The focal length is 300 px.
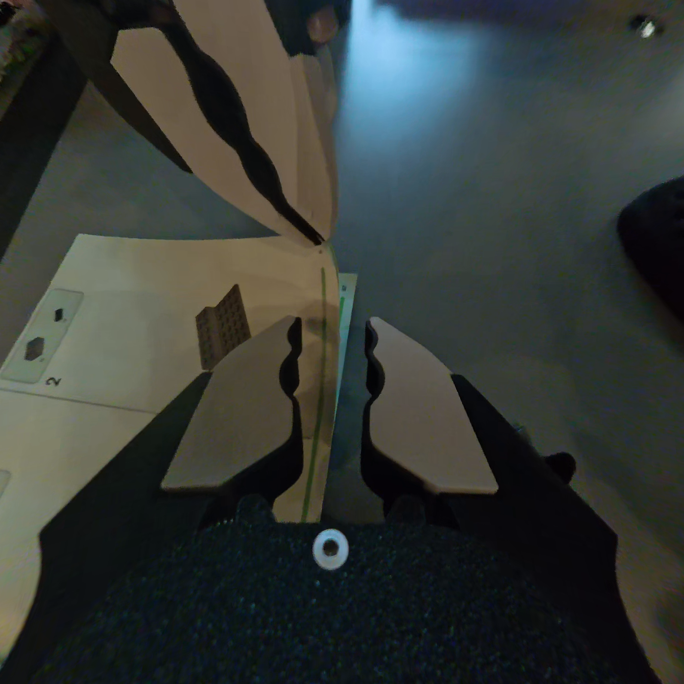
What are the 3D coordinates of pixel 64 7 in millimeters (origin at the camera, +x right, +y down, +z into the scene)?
(-92, -111, 98)

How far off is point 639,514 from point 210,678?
205mm

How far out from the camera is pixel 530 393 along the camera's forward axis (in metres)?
0.171

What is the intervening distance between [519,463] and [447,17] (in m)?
0.421

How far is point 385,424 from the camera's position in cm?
7.7

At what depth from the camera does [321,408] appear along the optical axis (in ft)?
0.520

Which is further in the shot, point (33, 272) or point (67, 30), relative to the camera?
point (33, 272)

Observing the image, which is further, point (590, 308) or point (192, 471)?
point (590, 308)

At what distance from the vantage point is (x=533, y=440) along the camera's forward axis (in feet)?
0.532

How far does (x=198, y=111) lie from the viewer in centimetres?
10.4

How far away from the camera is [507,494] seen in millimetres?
63

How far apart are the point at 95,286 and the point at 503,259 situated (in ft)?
0.833

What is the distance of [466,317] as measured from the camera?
18.5 cm

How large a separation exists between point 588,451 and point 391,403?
0.147 metres

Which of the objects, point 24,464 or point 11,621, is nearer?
point 11,621

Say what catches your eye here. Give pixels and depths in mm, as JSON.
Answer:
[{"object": "Lego instruction booklet", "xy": [89, 448], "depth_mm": 143}, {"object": "dark grey table", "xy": [482, 215], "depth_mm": 214}]

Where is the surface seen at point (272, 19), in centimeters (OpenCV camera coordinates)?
(-1.9, -8.9, 8.2)

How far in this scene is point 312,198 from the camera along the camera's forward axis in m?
0.114
